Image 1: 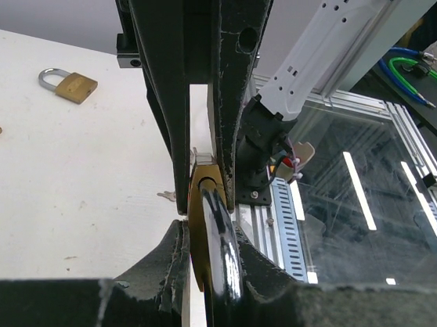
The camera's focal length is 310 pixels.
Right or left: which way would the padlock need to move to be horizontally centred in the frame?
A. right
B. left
A.
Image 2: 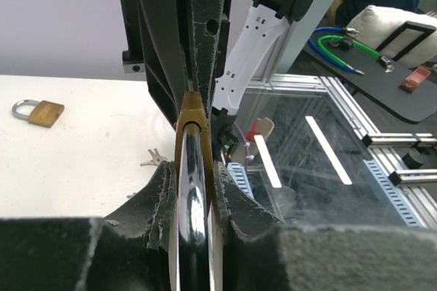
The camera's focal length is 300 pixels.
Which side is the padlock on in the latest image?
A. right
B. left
B.
